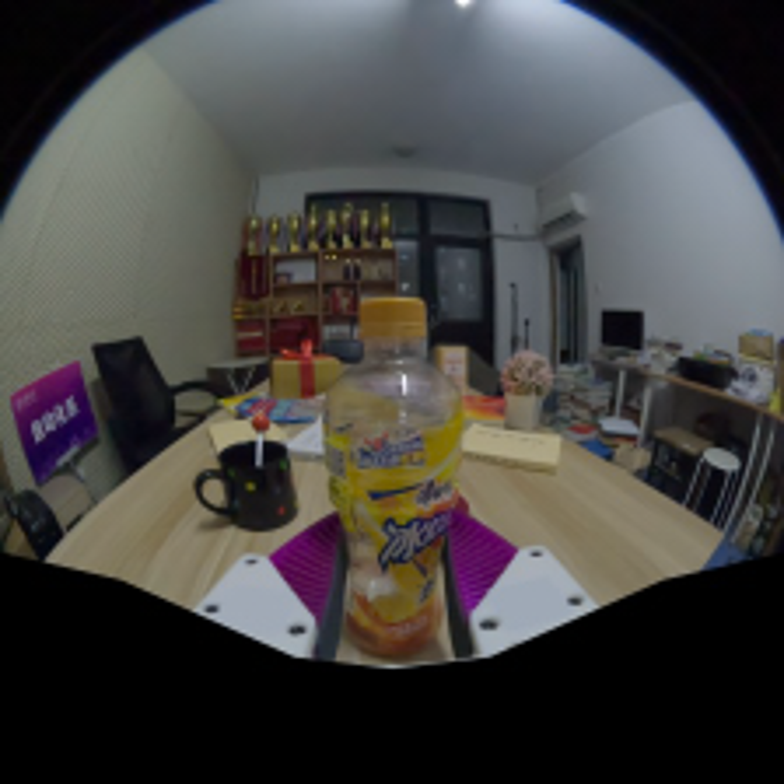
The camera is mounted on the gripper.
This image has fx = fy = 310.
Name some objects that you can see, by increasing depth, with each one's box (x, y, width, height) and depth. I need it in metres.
1. black mug: [196, 441, 102, 91]; 0.289 m
2. beige notebook: [462, 424, 98, 48]; 0.465 m
3. beige notebook: [210, 420, 77, 35]; 0.546 m
4. gift box: [270, 350, 73, 49]; 0.858 m
5. black computer monitor: [602, 312, 42, 38]; 2.180 m
6. black office chair: [322, 340, 42, 24]; 2.501 m
7. gold trophy: [245, 214, 17, 42]; 2.961 m
8. wooden bookshelf: [234, 248, 165, 109]; 3.145 m

